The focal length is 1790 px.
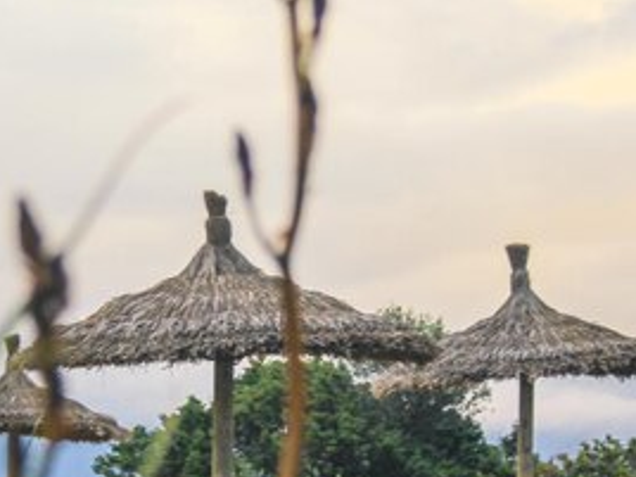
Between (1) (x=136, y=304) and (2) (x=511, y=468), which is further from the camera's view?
(2) (x=511, y=468)

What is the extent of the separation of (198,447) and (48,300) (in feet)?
54.5

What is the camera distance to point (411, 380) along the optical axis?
14960mm

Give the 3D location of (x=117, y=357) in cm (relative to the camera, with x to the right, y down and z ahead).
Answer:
(-137, 81, 1221)

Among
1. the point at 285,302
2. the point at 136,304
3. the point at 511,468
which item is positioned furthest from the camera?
the point at 511,468

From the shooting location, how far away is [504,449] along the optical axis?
18.5 meters

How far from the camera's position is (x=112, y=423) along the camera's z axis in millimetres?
15252

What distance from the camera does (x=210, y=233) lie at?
1285 cm

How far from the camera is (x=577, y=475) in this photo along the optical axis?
1612 cm

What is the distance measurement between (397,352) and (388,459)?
522 cm

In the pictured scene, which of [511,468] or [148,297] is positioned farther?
[511,468]

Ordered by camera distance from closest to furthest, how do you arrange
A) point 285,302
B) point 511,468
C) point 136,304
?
1. point 285,302
2. point 136,304
3. point 511,468

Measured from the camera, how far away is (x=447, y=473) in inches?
695

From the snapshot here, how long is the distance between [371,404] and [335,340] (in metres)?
6.13

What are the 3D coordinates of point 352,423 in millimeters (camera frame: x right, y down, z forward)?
(337, 1809, 17489)

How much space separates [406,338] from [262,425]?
205 inches

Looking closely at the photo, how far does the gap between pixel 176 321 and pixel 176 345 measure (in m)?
0.21

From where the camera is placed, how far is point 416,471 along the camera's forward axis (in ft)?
57.9

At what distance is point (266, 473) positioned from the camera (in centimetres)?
1737

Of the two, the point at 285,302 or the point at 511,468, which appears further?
the point at 511,468

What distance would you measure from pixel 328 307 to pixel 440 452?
6.01 meters

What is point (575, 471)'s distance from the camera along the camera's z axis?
1620 centimetres

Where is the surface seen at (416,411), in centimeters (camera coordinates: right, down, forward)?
(101, 177, 1835)
